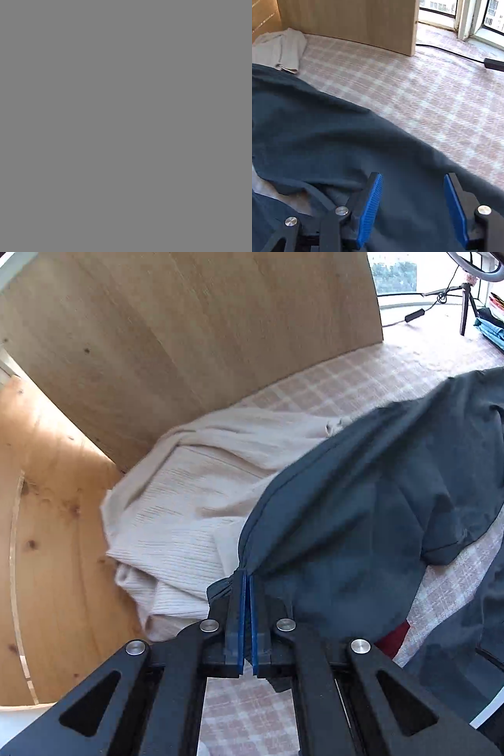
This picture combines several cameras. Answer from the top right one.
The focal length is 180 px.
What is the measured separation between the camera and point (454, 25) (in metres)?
0.333

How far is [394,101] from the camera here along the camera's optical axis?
0.287m

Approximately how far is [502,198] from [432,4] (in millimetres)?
433

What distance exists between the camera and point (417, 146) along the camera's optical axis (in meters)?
0.226

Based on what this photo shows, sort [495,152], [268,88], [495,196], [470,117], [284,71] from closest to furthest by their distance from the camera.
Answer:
[495,196] → [495,152] → [470,117] → [268,88] → [284,71]

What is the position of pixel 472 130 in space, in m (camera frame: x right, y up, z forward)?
(0.140, -0.007, 0.237)

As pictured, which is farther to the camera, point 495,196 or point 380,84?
point 380,84

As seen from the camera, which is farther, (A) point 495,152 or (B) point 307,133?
(B) point 307,133

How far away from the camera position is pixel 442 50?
12.76 inches

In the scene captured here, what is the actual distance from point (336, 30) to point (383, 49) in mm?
144

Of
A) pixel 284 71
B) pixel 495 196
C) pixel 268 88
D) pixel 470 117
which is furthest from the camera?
pixel 284 71

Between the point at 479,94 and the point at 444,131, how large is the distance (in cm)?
9.7

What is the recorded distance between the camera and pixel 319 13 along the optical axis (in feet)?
1.226

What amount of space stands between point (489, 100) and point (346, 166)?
0.820 feet

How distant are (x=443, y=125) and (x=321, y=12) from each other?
1.298 ft

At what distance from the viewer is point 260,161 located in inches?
10.66

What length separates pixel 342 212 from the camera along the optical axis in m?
0.077

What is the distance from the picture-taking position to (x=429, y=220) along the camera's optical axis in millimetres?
194

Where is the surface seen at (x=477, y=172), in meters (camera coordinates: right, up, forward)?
(0.133, -0.063, 0.209)

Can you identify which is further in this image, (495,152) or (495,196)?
(495,152)

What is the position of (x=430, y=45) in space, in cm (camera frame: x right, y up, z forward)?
(10.4, 16.9, 33.5)

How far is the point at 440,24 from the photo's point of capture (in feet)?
1.158

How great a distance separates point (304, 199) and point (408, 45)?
0.323 metres
